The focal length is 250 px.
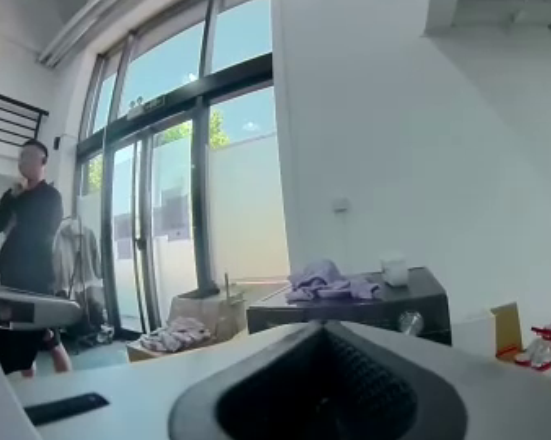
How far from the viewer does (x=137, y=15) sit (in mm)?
3139

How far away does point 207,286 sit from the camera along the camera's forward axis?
2.24m

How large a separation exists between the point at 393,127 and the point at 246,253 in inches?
60.91

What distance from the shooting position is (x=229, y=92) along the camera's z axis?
236.1 cm

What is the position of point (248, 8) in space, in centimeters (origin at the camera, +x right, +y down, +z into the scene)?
(-43.6, -251.4, 242.4)

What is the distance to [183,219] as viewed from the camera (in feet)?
8.24

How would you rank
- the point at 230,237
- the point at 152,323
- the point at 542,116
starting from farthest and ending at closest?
the point at 152,323 → the point at 230,237 → the point at 542,116

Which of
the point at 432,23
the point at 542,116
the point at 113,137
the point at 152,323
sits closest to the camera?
the point at 542,116

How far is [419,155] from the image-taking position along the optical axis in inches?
51.16

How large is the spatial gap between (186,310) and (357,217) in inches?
55.08

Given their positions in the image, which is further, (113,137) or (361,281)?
(113,137)

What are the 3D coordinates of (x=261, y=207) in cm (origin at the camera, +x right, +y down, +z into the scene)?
(-12.1, -10.4, 212.5)

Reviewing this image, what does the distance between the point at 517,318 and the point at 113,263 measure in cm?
408.4

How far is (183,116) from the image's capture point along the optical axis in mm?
2606

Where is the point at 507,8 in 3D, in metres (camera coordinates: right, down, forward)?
(1.627, -1.583, 0.921)

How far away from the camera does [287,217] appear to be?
1.65 m

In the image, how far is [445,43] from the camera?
121.1 centimetres

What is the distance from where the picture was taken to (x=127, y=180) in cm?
298.8

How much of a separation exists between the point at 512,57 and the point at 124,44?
17.271 feet

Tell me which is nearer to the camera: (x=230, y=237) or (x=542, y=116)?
(x=542, y=116)

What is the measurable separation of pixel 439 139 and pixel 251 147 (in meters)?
1.56

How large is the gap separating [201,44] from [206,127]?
1.20 m
